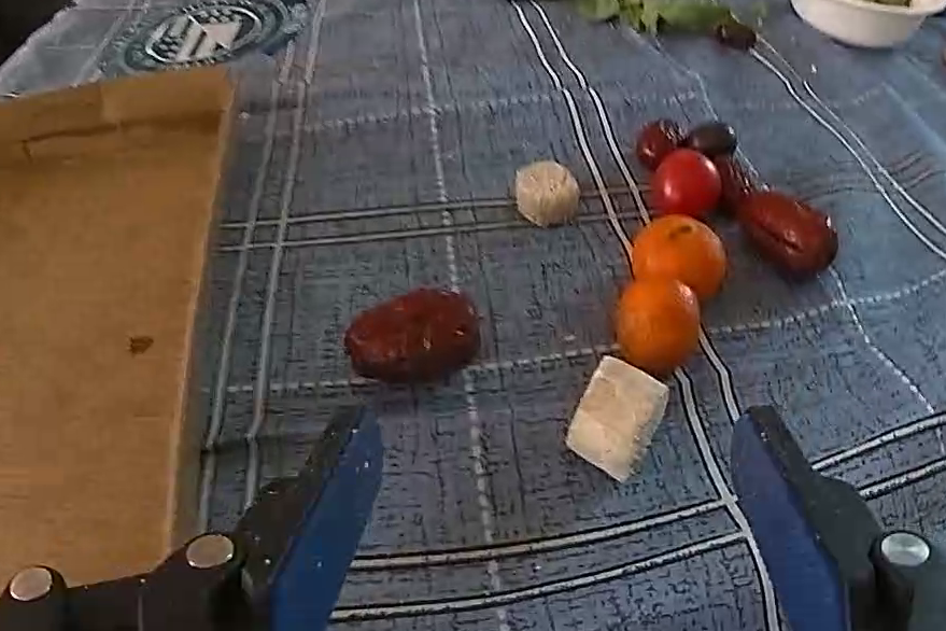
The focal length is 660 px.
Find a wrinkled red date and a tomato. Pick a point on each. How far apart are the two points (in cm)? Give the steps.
Wrinkled red date: pixel (415, 338), depth ≈ 20.0 cm
Tomato: pixel (685, 183), depth ≈ 27.6 cm
Difference in the image plane ≈ 11.2 cm
Depth difference = 27.6 − 20.0 = 7.6 cm
Distance = √(difference in the image plane² + depth difference²) = √(11.2² + 7.6²) = 13.5 cm
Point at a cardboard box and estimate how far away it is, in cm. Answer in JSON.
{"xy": [15, 445], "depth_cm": 15.9}
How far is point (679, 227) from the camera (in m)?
0.240
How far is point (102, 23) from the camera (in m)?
0.406
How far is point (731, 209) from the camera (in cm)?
28.8
